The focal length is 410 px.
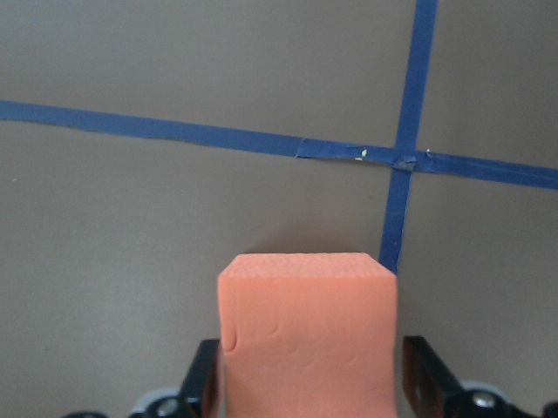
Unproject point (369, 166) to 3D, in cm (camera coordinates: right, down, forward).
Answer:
(4.2, -2.1, 19.3)

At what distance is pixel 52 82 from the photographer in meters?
0.195

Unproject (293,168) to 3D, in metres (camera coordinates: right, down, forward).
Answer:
(0.006, -0.020, 0.193)

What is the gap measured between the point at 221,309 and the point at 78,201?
0.106m

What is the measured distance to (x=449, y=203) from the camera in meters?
0.192

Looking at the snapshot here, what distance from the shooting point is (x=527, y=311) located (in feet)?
0.627

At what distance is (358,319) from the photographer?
0.131 metres

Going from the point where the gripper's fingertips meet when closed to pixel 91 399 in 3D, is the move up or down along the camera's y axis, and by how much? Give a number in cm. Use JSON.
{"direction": "down", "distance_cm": 3.3}

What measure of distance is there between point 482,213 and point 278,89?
0.114 metres

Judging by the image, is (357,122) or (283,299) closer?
(283,299)

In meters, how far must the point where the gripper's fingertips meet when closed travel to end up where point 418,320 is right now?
0.062

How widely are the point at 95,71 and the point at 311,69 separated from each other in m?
0.104

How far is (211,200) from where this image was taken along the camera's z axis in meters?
0.194

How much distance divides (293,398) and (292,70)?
14.3 centimetres

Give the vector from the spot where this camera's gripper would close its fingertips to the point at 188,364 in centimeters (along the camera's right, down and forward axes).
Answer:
(-5.6, 1.6, 3.2)

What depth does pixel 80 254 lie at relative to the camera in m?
0.194

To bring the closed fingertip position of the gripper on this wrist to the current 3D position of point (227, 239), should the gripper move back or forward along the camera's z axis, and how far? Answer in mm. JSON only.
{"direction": "forward", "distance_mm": 33}

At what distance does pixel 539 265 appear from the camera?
0.191m

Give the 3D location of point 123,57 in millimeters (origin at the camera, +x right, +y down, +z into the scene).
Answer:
(-76, -74, 195)

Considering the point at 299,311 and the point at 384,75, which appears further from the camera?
the point at 384,75

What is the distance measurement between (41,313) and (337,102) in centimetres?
17.5

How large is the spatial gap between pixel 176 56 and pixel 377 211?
0.122 meters

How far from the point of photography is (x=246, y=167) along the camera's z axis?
0.635 ft

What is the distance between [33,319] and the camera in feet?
0.636
